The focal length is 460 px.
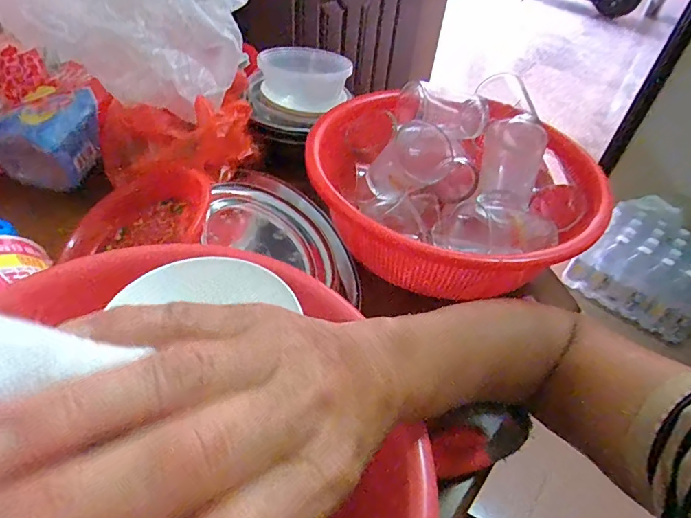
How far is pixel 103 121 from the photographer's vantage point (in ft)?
1.695

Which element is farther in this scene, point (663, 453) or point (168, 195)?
point (168, 195)

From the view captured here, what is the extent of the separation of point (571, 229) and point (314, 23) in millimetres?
1052

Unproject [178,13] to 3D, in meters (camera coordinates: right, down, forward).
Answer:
(-0.160, -0.237, 0.441)

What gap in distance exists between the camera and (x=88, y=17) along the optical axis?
0.421 metres

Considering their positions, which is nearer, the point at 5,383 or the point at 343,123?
the point at 5,383

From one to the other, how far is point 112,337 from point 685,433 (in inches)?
10.42

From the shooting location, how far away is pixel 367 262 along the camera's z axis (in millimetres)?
436

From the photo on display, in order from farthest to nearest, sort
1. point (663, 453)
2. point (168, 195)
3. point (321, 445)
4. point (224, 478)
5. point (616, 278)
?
point (616, 278) → point (168, 195) → point (663, 453) → point (321, 445) → point (224, 478)

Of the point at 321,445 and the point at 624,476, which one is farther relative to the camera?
the point at 624,476

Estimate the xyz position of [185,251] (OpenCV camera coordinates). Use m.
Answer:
(-0.120, -0.005, 0.343)

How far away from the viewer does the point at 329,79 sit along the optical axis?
0.583m

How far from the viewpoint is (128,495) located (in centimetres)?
10.0

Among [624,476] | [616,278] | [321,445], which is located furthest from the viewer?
[616,278]

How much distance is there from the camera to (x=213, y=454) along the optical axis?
0.347ft

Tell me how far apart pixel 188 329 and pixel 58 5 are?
42.6cm

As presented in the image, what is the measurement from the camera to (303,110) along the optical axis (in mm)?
580

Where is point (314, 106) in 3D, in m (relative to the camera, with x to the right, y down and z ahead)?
(-0.039, -0.194, 0.583)

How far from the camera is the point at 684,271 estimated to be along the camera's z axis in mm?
1379

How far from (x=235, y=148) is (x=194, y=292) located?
290mm

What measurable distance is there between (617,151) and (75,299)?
1.825 metres

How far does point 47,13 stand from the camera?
1.364 feet

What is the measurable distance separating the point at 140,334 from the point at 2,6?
444mm
